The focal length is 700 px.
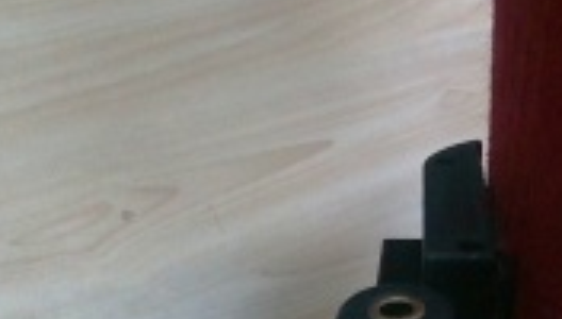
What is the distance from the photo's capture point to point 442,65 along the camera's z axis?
1.193ft

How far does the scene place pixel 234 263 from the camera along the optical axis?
28.2cm

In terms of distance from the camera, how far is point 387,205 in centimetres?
30.3

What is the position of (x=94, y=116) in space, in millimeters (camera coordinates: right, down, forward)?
(-78, -18, 326)

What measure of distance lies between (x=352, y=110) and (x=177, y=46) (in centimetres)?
9.1

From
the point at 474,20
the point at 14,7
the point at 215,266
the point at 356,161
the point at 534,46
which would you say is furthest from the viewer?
the point at 474,20

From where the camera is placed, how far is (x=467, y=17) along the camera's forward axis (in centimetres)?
39.0

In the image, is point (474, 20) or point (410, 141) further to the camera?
point (474, 20)

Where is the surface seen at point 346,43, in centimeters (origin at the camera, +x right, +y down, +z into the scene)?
(3.5, -6.1, 36.8)

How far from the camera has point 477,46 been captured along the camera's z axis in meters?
0.375

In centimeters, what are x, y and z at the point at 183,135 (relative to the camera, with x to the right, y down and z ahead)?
(-4.0, -1.0, 32.2)

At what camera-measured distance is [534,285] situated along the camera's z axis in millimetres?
74

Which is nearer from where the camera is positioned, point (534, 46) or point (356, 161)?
point (534, 46)

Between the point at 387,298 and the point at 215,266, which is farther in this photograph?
the point at 215,266

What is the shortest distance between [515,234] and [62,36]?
0.312 m

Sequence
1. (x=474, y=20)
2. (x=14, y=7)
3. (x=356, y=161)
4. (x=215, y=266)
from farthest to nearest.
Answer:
(x=474, y=20), (x=14, y=7), (x=356, y=161), (x=215, y=266)

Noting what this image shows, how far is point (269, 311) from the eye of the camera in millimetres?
269

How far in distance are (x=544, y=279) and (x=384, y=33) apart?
316mm

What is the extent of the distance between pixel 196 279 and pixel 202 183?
0.046 m

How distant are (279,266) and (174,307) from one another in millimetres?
42

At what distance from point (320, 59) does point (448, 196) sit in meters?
0.271

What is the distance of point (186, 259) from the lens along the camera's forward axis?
28.2cm

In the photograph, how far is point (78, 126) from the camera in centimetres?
32.1
